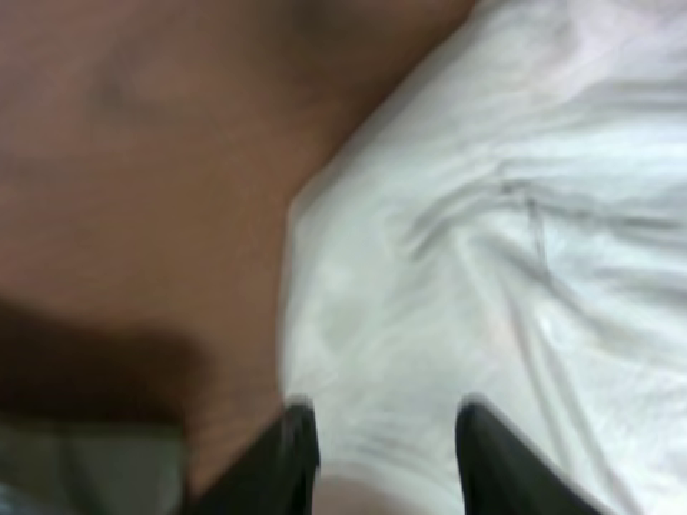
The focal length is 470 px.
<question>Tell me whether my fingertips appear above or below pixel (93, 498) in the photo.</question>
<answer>above</answer>
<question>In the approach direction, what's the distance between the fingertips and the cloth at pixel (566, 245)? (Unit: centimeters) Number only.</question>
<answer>14.8</answer>
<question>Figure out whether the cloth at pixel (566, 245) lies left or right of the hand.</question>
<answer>right</answer>
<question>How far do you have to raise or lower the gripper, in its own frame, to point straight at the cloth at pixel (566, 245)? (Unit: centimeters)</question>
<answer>down by 2.8</answer>
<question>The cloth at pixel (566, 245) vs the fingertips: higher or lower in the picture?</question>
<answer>higher</answer>
